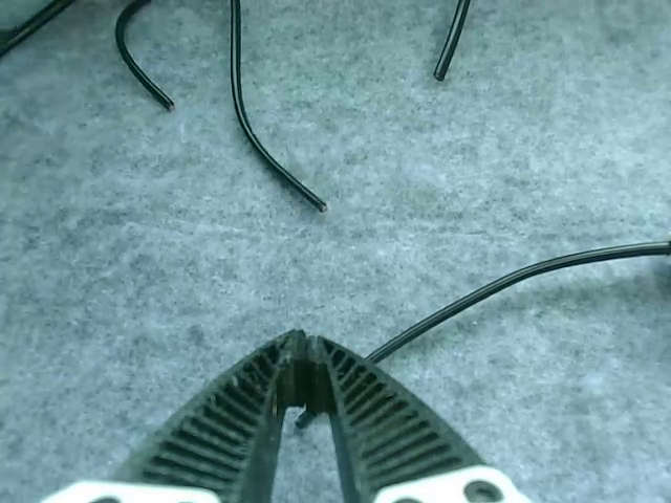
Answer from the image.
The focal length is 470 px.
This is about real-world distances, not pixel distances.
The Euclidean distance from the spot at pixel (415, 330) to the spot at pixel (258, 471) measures 77 mm.
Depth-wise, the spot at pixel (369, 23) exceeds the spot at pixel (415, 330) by 70 mm.
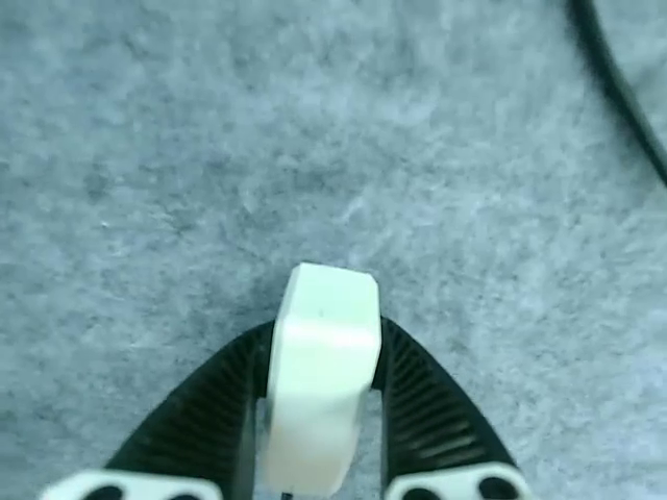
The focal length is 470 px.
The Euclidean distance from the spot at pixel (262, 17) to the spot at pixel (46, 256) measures 73 mm.
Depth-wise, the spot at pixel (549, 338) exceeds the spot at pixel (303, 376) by 29 mm.
